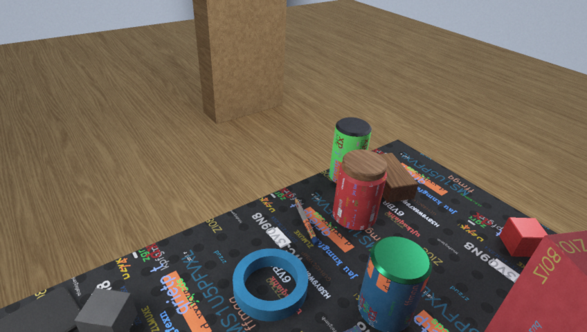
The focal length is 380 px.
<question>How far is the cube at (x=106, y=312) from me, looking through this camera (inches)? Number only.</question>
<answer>17.8</answer>
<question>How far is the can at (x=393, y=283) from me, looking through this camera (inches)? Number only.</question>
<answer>17.3</answer>
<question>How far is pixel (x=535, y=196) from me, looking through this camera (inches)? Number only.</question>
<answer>88.9</answer>
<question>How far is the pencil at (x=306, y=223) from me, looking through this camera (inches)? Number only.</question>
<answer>25.3</answer>
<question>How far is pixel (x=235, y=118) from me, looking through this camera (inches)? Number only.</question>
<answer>110.8</answer>
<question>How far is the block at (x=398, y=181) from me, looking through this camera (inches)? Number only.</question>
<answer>27.7</answer>
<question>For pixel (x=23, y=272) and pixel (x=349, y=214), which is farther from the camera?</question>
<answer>pixel (x=23, y=272)</answer>
